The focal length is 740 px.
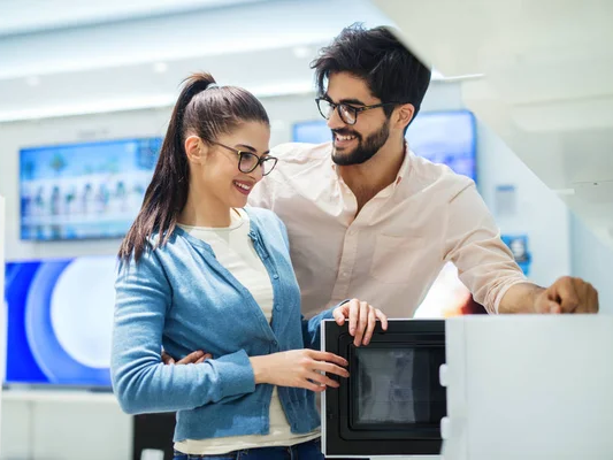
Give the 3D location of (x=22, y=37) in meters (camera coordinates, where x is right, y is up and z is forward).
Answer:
(-1.86, 1.26, 4.88)

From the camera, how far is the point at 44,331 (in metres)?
4.61

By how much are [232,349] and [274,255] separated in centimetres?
24

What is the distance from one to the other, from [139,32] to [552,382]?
13.9ft

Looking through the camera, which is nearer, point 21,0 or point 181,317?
point 181,317

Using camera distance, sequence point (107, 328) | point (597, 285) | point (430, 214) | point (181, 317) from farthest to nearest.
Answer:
point (107, 328) > point (597, 285) > point (430, 214) > point (181, 317)

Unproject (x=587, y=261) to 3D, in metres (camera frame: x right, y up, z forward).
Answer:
(1.42, -0.16, 3.77)

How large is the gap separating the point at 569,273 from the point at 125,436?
2691 millimetres

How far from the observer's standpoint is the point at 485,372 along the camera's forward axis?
83cm

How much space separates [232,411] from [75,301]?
3367 mm

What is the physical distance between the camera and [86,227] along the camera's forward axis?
464 cm

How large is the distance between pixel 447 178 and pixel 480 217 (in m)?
0.15

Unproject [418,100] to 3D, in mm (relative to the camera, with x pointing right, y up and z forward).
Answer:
(336, 390, 2246)

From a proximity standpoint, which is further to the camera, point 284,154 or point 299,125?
point 299,125

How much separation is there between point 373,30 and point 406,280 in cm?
73

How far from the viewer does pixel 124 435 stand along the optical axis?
4.44 meters

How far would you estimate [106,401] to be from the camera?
4197 mm

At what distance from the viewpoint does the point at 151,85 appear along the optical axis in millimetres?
4569

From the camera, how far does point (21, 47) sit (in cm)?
488

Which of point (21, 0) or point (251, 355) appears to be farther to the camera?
point (21, 0)

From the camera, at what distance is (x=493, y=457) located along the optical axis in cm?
83

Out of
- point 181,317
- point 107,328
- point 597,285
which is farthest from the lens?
point 107,328

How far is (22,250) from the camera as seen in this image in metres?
4.79
